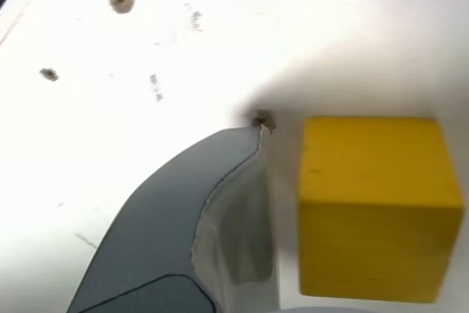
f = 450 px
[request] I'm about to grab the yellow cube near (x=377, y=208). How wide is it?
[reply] 1.5 in
